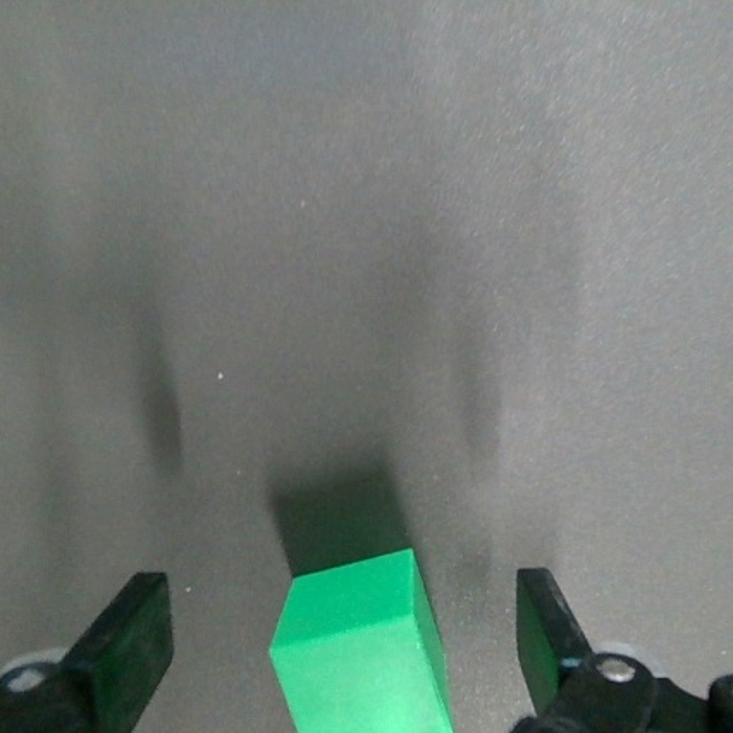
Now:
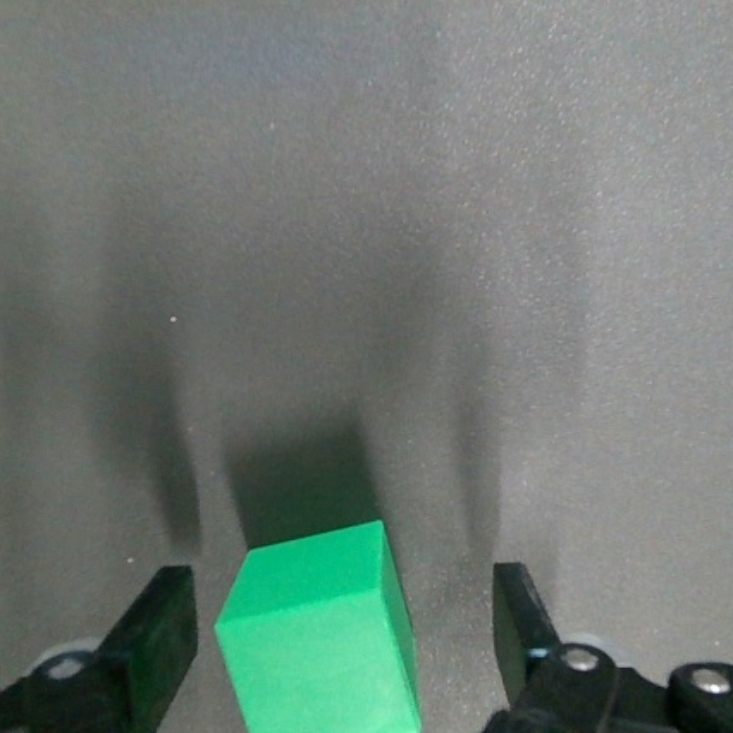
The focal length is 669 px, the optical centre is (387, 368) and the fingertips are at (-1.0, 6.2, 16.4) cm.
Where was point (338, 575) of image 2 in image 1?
[375, 602]
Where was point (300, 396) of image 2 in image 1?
[328, 423]
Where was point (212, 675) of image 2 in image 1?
[264, 692]
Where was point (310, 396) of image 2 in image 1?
[337, 421]
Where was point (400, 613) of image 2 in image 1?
[431, 633]
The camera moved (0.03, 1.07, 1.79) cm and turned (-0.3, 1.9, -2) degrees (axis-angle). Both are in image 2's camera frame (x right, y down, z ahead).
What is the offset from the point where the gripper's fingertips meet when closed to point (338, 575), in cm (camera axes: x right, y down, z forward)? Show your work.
Same point in image 1: (375, 602)
Lens distortion: small
With the camera's turn undone = (375, 602) rotated by (0.3, -1.9, 2) degrees = (345, 597)
Disparity in y = 597 - 575 = 22 px
Pixels from centre = 597 - 368 = 229 px
Depth = (focal length * move down - pixels from centre * move ahead) / disparity = (669 * 1.07 - 229 * 1.79) / 22 = (715.83 - 409.91) / 22 = 305.92 / 22 = 13.9 cm
Right of the camera = (x - centre x) * depth / focal length = (338 - 387) * 13.9 / 669 = -1.0 cm
Down from the camera = (y - centre y) * depth / focal length = (575 - 368) * 13.9 / 669 = 4.3 cm
From the fingertips = (right, down, depth) - fingertips = (-1.0, 4.3, 13.9) - (-1.0, 6.2, 16.4) = (0.0, -1.9, -2.5) cm
Is that point where the fingertips would close? no
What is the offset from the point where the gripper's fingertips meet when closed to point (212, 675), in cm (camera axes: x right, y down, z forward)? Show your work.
Same point in image 1: (264, 692)
Lens distortion: small
With the camera's turn undone = (264, 692) rotated by (0.3, -1.9, 2) degrees = (230, 685)
Disparity in x = 230 - 212 = 18 px
Pixels from centre = 230 - 387 = -157 px
Depth = (focal length * move right - pixels from centre * move ahead) / disparity = (669 * 0.03 - (-157) * 1.79) / 18 = (20.07 - (-281.03)) / 18 = 301.1 / 18 = 16.7 cm
Right of the camera = (x - centre x) * depth / focal length = (212 - 387) * 16.7 / 669 = -4.4 cm
Down from the camera = (y - centre y) * depth / focal length = (675 - 368) * 16.7 / 669 = 7.7 cm
From the fingertips = (right, down, depth) - fingertips = (-4.4, 7.7, 16.7) - (-1.0, 6.2, 16.4) = (-3.4, 1.5, 0.3) cm
Is that point where the fingertips would close? maybe
